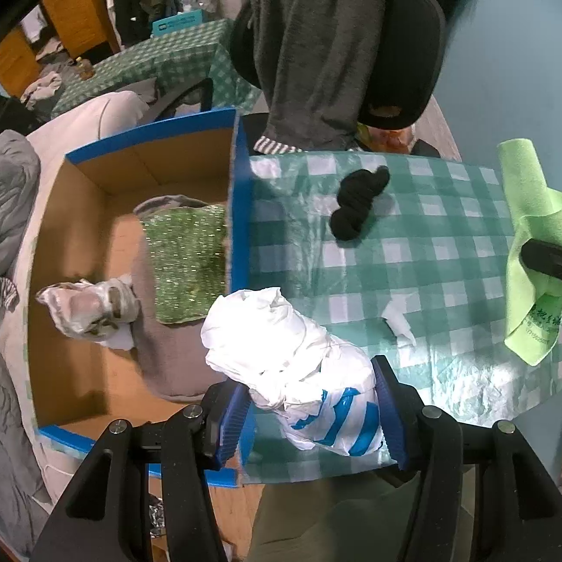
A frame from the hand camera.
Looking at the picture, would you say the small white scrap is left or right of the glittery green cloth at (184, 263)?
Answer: right
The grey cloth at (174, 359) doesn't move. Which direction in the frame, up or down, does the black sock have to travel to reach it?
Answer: down
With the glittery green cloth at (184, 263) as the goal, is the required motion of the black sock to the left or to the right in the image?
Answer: left
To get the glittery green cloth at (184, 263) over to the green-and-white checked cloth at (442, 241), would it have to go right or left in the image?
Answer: right
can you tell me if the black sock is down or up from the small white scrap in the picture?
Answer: up
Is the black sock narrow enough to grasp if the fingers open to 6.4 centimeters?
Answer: yes
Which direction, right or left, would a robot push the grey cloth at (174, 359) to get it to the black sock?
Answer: right
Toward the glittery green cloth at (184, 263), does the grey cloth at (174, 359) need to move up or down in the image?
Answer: up
